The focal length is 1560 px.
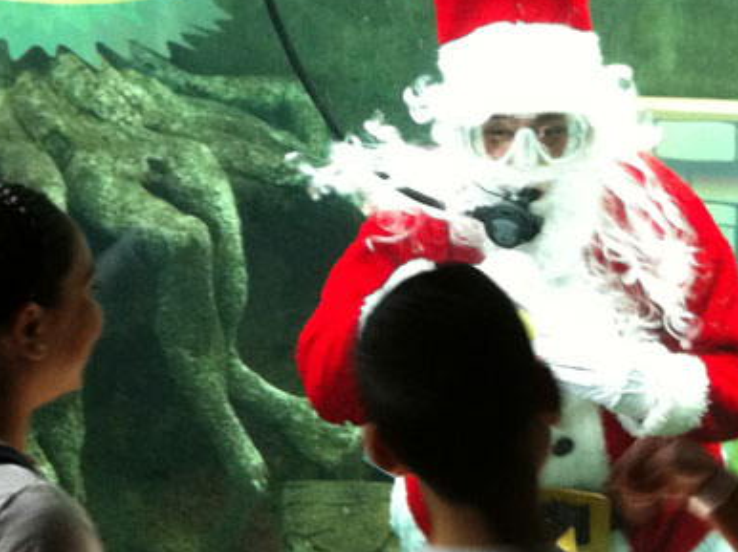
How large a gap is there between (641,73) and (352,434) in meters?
0.91

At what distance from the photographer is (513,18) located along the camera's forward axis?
2.57 m

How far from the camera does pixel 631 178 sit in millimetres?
2594

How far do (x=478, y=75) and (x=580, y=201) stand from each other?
0.27 m

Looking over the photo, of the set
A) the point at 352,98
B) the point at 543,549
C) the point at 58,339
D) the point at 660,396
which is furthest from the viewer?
the point at 352,98

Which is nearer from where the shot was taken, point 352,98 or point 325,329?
point 325,329

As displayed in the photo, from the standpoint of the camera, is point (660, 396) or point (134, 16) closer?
point (660, 396)

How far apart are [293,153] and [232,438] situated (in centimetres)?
58

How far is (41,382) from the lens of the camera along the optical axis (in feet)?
4.66

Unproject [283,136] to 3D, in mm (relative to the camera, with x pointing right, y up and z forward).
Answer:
(-169, 277, 3099)

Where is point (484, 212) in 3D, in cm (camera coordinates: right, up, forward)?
(19, 10, 253)

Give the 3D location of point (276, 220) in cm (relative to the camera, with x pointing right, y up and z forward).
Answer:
(-18, 11, 311)

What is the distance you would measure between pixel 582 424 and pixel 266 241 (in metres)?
0.87

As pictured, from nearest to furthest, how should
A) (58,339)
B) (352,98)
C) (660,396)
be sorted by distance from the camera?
(58,339) → (660,396) → (352,98)

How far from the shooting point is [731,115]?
3022 mm

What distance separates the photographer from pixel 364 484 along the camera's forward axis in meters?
3.11

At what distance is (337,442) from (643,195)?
0.87m

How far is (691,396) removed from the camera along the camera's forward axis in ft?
8.08

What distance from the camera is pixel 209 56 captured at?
3105 millimetres

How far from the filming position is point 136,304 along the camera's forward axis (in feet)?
10.2

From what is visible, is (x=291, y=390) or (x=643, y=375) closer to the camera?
(x=643, y=375)

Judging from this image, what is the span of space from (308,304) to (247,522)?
450 millimetres

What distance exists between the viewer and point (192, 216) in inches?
123
